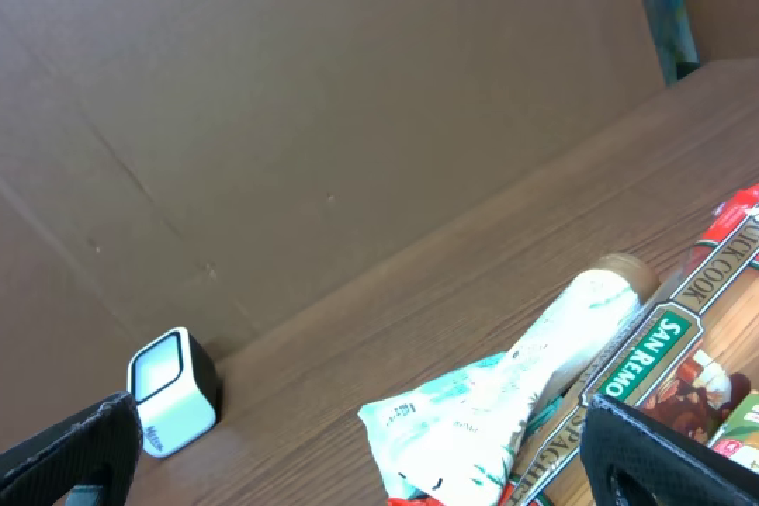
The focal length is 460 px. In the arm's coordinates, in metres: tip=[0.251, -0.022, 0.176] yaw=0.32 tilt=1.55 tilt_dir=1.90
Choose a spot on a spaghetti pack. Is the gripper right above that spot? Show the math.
Spaghetti pack: pixel (700, 357)
Spot straight below the gripper: below the picture
Offset right in the picture ≈ 0.109 m
Offset up in the picture ≈ 0.112 m
Picture right, in the arm's axes = (cos(yaw), sin(yaw)) = (cos(0.32), sin(0.32)) = (0.949, 0.315)
Picture up, in the arm's axes = (-sin(yaw), cos(yaw)) = (-0.315, 0.949)
Move = offset right * picture right + offset up * picture up = 0.109 * (0.949, 0.315) + 0.112 * (-0.315, 0.949) = (0.068, 0.141) m
Target = tip + move = (0.251, -0.022) + (0.068, 0.141) = (0.319, 0.119) m
Distance to move = sqrt(0.068^2 + 0.141^2) = 0.157 m
Lined up (within 0.02 m)? 0.157 >= 0.02, so no
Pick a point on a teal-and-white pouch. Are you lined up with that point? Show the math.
Teal-and-white pouch: pixel (517, 387)
Spot straight below the gripper: below the picture
Offset right in the picture ≈ 0.020 m
Offset up in the picture ≈ 0.128 m
Picture right, in the arm's axes = (cos(yaw), sin(yaw)) = (cos(0.32), sin(0.32)) = (0.949, 0.315)
Picture up, in the arm's axes = (-sin(yaw), cos(yaw)) = (-0.315, 0.949)
Move = offset right * picture right + offset up * picture up = 0.020 * (0.949, 0.315) + 0.128 * (-0.315, 0.949) = (-0.021, 0.128) m
Target = tip + move = (0.251, -0.022) + (-0.021, 0.128) = (0.230, 0.106) m
Distance to move = sqrt((-0.021)^2 + 0.128^2) = 0.130 m
Lined up (within 0.02 m)? 0.130 >= 0.02, so no
